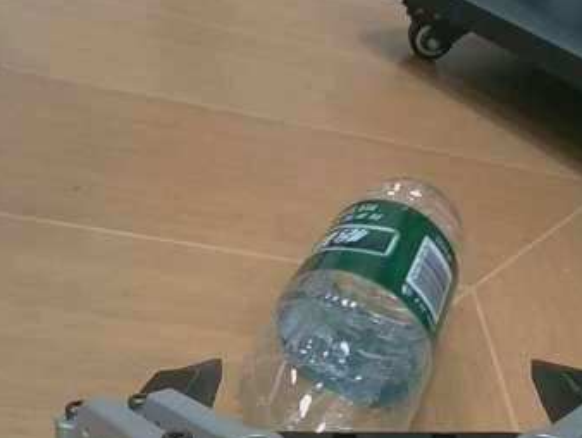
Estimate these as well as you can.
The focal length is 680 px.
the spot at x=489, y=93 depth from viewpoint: 550 millimetres.
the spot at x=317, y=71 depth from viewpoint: 510 millimetres.
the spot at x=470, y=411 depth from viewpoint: 271 millimetres.
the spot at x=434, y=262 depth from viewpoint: 245 millimetres.
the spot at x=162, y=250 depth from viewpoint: 311 millimetres.
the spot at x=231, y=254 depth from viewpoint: 320 millimetres.
